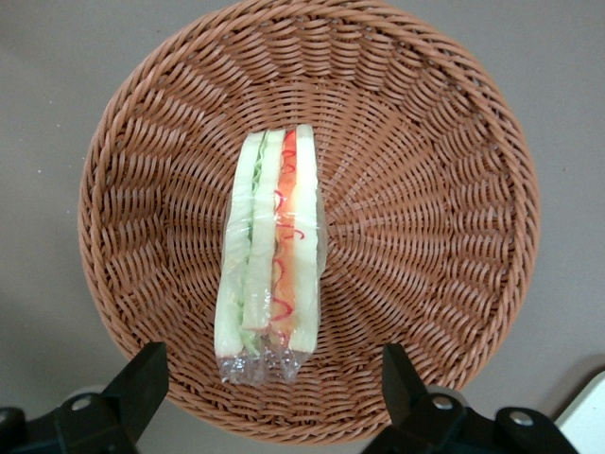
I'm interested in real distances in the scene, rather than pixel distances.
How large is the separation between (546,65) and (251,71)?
21.6 centimetres

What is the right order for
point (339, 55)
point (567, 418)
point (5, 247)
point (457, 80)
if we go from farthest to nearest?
point (567, 418) → point (5, 247) → point (339, 55) → point (457, 80)

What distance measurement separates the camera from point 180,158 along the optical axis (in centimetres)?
26.6

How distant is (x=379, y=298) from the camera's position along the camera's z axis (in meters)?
0.278

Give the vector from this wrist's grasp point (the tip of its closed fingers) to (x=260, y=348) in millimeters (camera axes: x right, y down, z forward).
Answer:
(-8, 0, 3)

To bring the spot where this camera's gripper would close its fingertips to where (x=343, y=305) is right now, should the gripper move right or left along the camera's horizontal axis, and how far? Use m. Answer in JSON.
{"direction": "right", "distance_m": 0.042}

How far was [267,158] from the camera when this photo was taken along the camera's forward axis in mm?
213

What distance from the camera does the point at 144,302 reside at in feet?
0.846

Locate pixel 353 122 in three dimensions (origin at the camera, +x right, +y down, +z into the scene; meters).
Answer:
(0.034, -0.078, 0.260)

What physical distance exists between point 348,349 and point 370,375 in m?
0.025

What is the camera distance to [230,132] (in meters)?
0.262

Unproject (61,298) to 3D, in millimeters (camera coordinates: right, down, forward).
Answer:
(-198, 54, 297)

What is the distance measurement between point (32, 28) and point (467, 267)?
1.169 feet

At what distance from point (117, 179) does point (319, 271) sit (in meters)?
0.148

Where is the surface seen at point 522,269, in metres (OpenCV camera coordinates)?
(0.138, 0.024, 0.231)

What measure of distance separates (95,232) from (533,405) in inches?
14.61

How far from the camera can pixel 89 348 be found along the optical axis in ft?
0.997

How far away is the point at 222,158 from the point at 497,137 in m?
0.179

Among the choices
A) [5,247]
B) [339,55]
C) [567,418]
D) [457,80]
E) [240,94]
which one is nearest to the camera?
[457,80]

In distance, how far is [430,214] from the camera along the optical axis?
267 millimetres

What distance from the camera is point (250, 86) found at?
0.843 ft

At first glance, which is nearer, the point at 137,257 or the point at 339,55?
the point at 339,55

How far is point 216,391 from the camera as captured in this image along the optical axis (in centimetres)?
26.1

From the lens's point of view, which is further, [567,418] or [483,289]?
[567,418]

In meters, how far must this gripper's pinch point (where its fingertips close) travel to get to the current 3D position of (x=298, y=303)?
0.023

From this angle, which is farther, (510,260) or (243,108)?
(243,108)

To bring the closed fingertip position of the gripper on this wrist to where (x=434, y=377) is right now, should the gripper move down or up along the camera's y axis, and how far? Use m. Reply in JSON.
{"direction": "down", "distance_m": 0.047}
